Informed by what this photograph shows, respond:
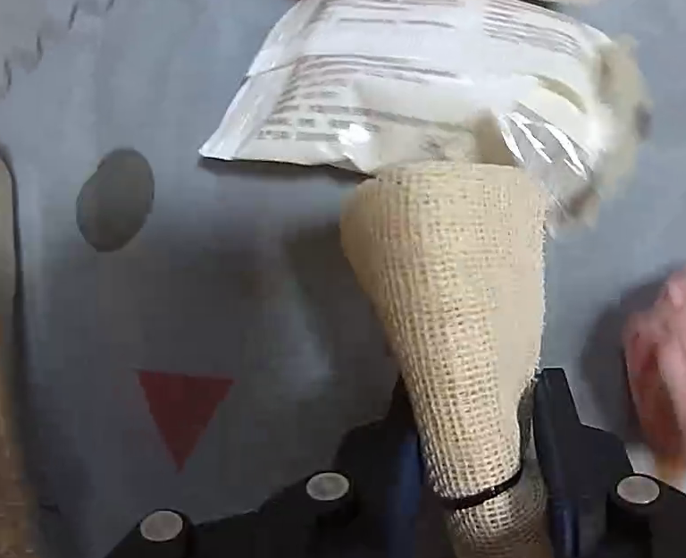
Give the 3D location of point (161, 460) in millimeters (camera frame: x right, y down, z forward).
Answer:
(-55, 52, 148)

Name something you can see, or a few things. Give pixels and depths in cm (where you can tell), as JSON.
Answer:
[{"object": "clear printed packet", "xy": [411, 77]}, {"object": "beige burlap pouch", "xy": [462, 291], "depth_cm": 10.0}]

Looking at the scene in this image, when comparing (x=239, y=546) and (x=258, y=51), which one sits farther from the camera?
(x=258, y=51)

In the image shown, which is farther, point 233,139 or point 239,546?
point 233,139

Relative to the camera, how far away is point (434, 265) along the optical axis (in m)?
0.100

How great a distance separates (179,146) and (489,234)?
11.1cm

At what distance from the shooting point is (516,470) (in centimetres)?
9.1

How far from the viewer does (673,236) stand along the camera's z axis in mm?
154

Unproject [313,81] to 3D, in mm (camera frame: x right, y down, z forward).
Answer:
(-10, -55, 149)

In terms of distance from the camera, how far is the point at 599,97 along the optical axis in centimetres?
14.0

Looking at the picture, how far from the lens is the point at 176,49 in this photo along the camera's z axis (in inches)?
7.04

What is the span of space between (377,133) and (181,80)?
0.262 feet

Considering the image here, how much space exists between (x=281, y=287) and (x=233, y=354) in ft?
0.078

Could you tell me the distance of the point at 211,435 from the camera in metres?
0.149

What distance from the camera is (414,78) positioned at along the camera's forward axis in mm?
141

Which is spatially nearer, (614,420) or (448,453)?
(448,453)

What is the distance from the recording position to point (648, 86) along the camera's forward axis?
0.167 metres

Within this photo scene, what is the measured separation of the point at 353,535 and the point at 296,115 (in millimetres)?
110
